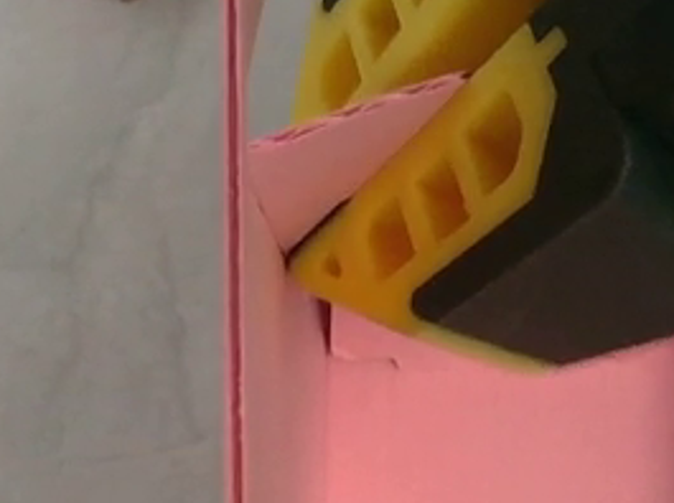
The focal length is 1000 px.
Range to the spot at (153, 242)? Looking through the camera, the spot at (153, 242) is about 31.0 centimeters away.
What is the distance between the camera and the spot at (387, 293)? The spot at (387, 293) appears at a camera distance of 14.1 centimeters.
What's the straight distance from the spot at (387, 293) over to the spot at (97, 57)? The direct distance between the spot at (387, 293) and the spot at (97, 57) works out to 22.3 centimeters.
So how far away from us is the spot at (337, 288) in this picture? The camera sees the spot at (337, 288) at a depth of 15.1 centimeters.
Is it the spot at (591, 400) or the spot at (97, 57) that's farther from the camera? Checking the spot at (591, 400) against the spot at (97, 57), the farther from the camera turns out to be the spot at (97, 57).
